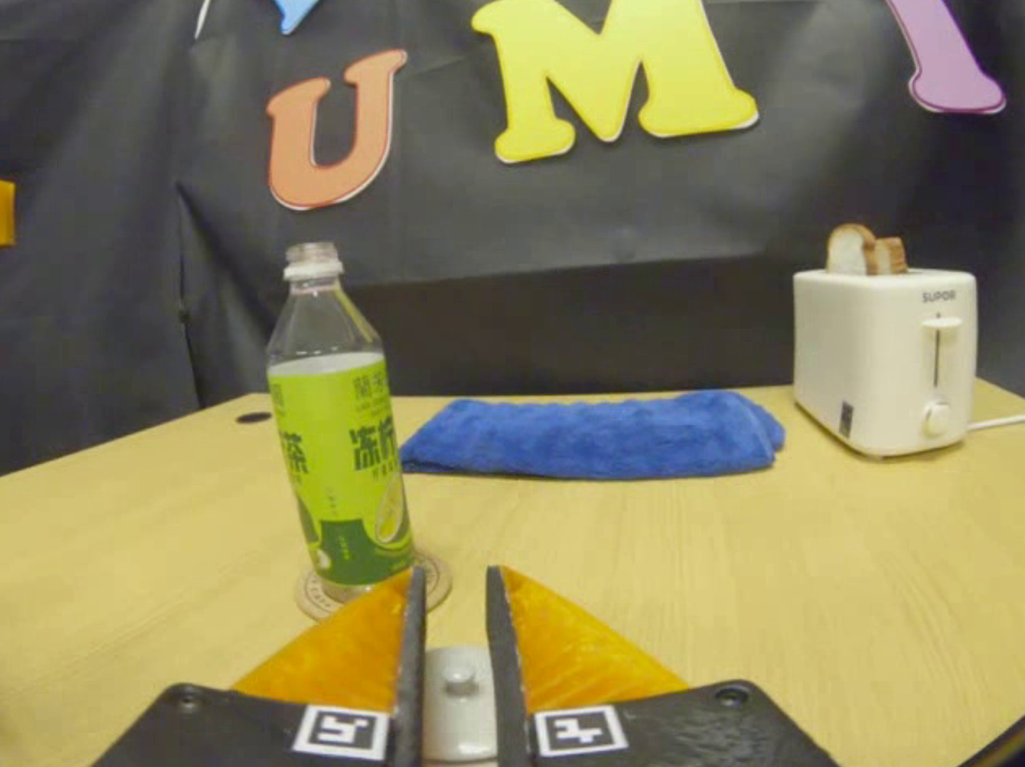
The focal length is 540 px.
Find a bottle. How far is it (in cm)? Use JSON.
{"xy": [326, 359], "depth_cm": 24.6}
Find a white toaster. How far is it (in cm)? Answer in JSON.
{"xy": [884, 326], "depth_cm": 28.5}
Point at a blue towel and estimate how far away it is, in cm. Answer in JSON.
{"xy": [703, 432], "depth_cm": 41.3}
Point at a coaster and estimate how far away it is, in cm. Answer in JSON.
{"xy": [312, 595], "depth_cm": 27.0}
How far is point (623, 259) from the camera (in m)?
0.58
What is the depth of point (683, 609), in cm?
21.4
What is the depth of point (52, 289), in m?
0.81
